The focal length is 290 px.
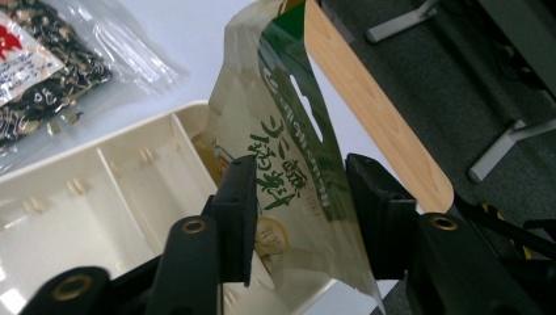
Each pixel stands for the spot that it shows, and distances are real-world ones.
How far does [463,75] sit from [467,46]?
0.686 feet

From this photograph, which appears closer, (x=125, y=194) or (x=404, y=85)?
(x=125, y=194)

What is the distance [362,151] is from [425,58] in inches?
53.20

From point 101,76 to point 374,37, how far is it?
4.238 ft

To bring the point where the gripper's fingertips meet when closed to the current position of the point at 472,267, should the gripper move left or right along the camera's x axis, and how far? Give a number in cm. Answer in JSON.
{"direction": "right", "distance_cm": 2.8}

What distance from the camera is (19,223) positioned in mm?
187

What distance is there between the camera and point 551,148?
1.505 m

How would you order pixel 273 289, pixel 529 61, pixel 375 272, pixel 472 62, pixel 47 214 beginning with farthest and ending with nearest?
1. pixel 472 62
2. pixel 529 61
3. pixel 47 214
4. pixel 273 289
5. pixel 375 272

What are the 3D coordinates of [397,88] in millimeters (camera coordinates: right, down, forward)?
(541, -310, 1279)

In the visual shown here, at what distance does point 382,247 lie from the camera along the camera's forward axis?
7.4cm

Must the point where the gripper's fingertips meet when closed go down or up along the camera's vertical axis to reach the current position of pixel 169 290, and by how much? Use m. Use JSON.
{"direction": "down", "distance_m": 0.016}

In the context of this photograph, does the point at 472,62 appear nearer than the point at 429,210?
No

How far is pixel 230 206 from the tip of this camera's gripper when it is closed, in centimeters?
4.7

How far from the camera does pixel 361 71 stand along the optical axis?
354 mm

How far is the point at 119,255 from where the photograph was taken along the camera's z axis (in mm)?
202

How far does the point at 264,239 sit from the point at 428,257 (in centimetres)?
13.0

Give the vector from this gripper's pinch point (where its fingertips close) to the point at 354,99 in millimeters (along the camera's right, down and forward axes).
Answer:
(82, -75, 224)

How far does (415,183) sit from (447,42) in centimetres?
149.7

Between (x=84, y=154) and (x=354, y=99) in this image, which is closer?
(x=84, y=154)

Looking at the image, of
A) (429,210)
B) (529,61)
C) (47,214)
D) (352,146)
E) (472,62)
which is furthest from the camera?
(472,62)

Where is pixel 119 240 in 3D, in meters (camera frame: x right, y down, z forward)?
(-0.114, 0.060, 0.204)

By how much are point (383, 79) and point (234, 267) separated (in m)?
1.344

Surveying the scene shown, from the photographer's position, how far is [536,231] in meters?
1.106

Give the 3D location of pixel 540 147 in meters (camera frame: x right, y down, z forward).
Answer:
(1.378, -0.052, 1.483)

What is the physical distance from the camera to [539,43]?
1163mm

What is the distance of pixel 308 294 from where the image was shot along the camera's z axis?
0.152 meters

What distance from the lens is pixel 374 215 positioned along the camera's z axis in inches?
2.96
